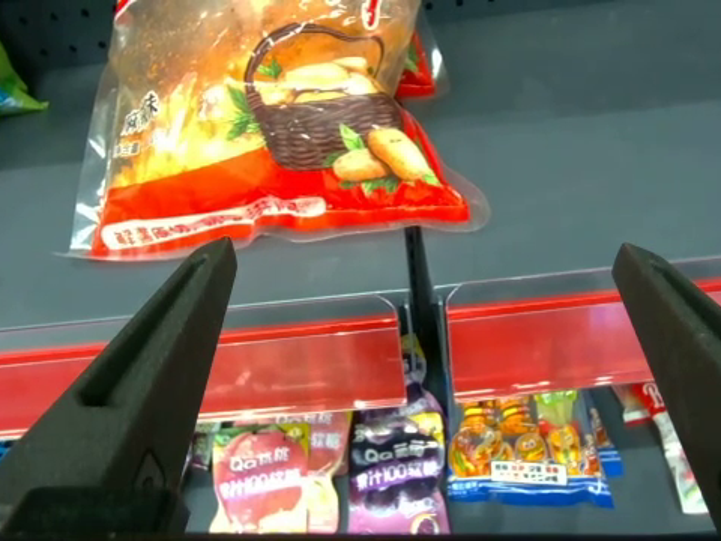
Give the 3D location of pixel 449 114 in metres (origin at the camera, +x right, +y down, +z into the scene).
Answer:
(0.053, -0.092, 0.290)

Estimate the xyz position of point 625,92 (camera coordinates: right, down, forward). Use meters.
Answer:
(0.157, -0.106, 0.281)

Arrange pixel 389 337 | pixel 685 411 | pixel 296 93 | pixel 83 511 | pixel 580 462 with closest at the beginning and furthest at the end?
pixel 83 511 → pixel 685 411 → pixel 389 337 → pixel 296 93 → pixel 580 462

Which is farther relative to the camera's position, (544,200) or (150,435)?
(544,200)

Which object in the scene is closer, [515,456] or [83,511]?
[83,511]

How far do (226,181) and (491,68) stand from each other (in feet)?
0.64

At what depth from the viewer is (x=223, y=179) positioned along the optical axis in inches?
9.78

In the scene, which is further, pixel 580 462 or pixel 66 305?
pixel 580 462

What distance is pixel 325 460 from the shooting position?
0.61 metres

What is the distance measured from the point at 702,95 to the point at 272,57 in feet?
0.80

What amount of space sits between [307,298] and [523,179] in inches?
4.82

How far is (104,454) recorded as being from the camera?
2.73 inches

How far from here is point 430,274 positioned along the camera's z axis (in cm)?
20.2

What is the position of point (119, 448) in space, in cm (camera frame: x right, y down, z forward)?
(-3.4, 2.5, 7.1)

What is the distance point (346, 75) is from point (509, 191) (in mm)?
102

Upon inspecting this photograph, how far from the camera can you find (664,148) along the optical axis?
241 mm

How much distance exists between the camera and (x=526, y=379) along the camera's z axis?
206mm

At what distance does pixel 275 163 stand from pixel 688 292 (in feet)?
0.64

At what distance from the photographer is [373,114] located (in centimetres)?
24.0

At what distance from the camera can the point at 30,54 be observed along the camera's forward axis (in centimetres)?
41.9

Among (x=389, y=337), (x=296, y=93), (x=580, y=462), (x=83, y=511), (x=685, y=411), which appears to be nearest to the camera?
(x=83, y=511)

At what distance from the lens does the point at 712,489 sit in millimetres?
82

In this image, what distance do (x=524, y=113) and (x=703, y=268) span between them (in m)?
0.14
